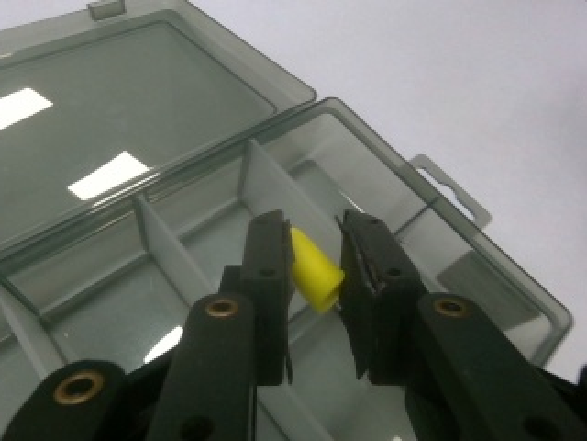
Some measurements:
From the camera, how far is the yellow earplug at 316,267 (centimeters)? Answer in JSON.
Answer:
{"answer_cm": 9.0}
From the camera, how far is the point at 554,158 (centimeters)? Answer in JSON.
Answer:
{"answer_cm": 25.9}
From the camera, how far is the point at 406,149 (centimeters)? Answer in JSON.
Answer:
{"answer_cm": 23.4}
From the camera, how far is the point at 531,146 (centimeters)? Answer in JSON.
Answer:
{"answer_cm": 26.0}
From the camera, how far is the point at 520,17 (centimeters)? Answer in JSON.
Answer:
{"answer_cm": 34.5}
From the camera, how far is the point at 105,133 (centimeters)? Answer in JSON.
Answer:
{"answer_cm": 19.1}
